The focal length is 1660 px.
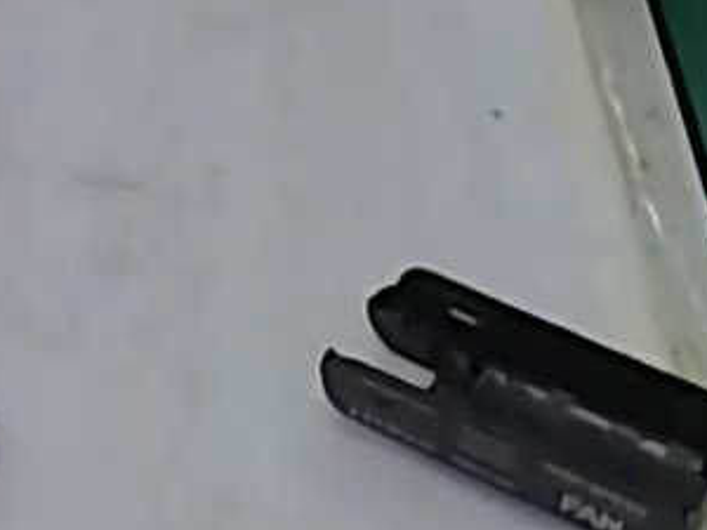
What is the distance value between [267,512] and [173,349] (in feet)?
0.203

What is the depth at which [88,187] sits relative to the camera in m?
0.523

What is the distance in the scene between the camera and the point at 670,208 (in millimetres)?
548

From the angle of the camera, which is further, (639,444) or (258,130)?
(258,130)

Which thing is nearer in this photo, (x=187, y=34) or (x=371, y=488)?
(x=371, y=488)

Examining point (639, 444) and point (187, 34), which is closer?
point (639, 444)

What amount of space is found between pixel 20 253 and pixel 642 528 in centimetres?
20.3

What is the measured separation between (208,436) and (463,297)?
81 mm

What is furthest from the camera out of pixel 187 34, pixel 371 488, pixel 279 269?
pixel 187 34

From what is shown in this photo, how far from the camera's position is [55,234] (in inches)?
20.05

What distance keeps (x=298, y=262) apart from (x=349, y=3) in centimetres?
11.7

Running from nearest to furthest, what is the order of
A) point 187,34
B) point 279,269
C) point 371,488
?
point 371,488, point 279,269, point 187,34

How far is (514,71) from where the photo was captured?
0.562 metres

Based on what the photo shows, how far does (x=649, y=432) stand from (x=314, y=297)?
10.4cm

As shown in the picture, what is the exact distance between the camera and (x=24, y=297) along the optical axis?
0.491m

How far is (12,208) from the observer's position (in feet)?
1.690

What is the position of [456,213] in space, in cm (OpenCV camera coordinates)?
(3.2, -1.6, 52.1)

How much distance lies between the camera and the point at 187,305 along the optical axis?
48.8cm

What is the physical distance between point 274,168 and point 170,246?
4.5 centimetres

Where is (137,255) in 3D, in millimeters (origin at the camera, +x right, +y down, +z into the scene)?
(-65, -3, 504)

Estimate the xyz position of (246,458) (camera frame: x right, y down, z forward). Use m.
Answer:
(-0.029, 0.052, 0.450)

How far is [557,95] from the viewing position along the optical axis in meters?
0.565

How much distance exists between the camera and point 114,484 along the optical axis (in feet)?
1.460
